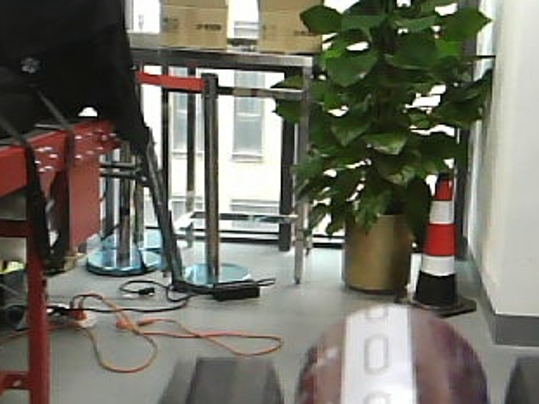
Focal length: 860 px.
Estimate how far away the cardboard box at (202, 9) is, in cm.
306.2
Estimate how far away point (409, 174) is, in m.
2.943
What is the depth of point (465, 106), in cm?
313.5
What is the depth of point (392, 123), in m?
3.018
